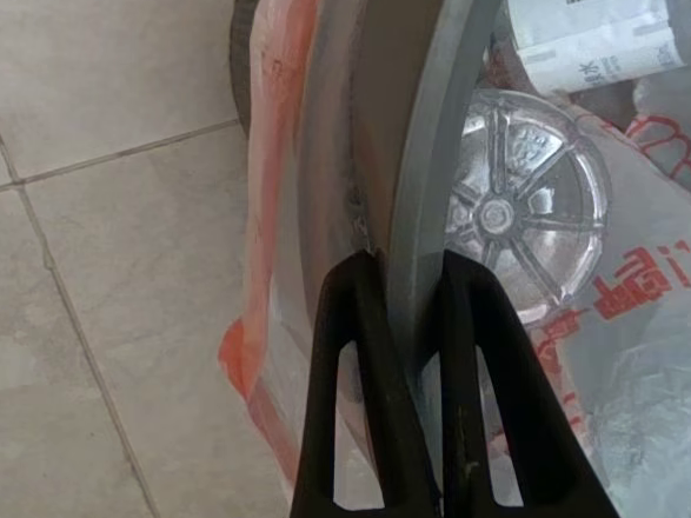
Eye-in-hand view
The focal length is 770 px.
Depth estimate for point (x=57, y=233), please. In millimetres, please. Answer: 376
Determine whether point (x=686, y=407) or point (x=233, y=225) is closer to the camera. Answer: point (x=686, y=407)
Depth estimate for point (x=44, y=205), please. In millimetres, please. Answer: 370
